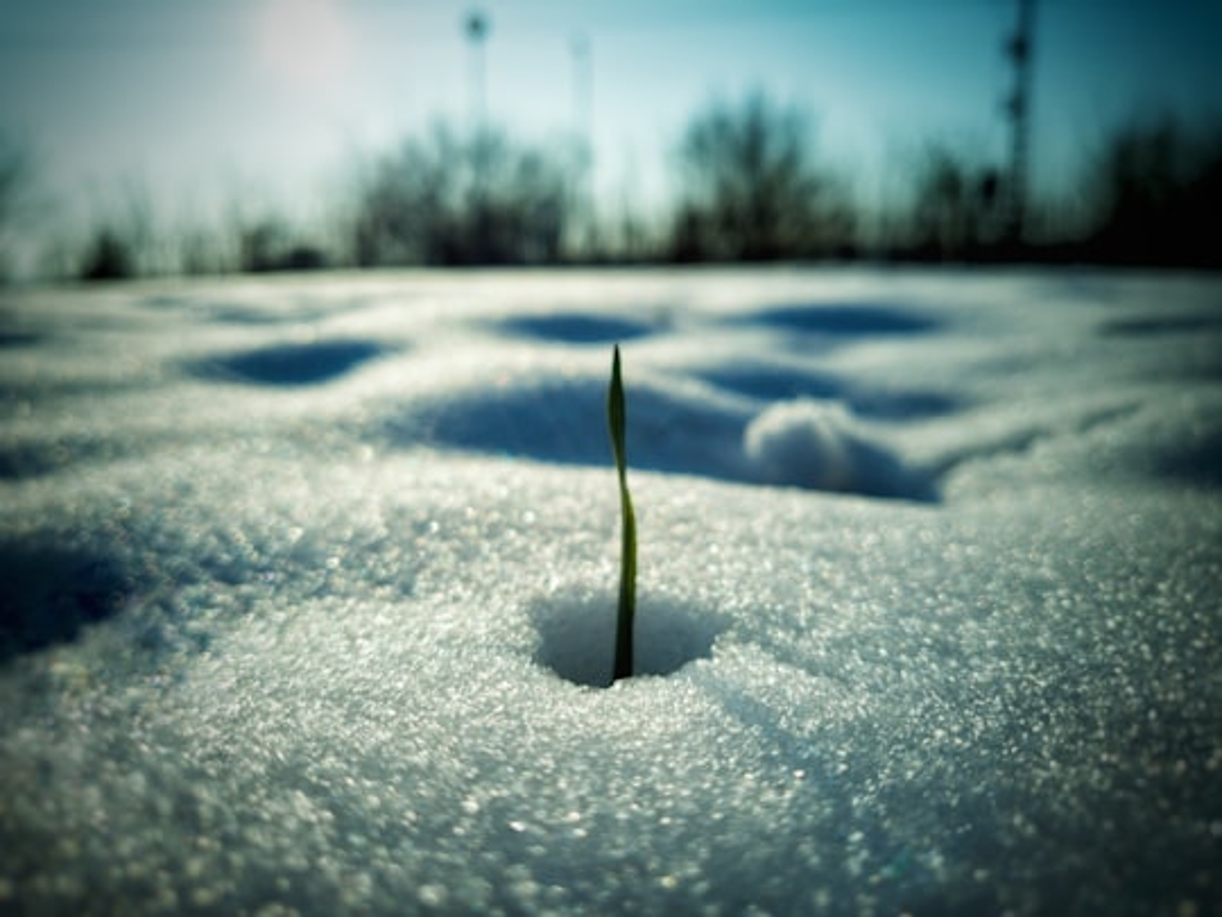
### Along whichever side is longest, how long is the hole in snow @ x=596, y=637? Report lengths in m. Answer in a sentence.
The longest visible dimension of the hole in snow @ x=596, y=637 is 0.035 m.

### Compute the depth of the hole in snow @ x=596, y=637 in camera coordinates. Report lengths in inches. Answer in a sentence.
Measured from the camera, the hole in snow @ x=596, y=637 is 6.7 in away.

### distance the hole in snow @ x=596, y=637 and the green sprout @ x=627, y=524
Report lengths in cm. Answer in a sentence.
distance from the hole in snow @ x=596, y=637 to the green sprout @ x=627, y=524 is roughly 3.1 cm

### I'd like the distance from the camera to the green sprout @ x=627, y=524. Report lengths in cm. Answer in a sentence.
The depth of the green sprout @ x=627, y=524 is 15.0 cm.

